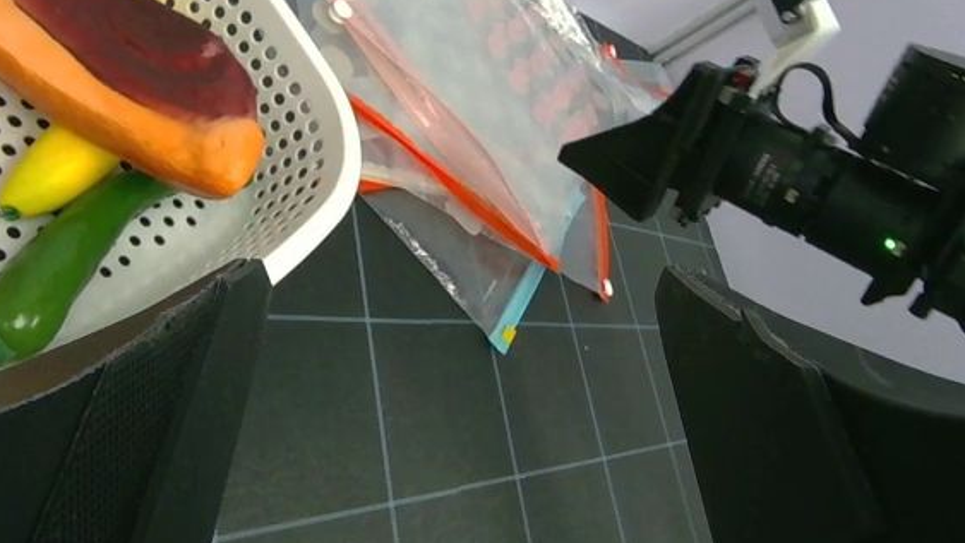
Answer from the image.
Hey, if I nudge the gripper 0.22 m forward, are the fingertips going to end up past the yellow banana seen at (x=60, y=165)?
Yes
Hey, the gripper's getting a bit close to the yellow banana — which way should it scoot sideways to back off?
Right
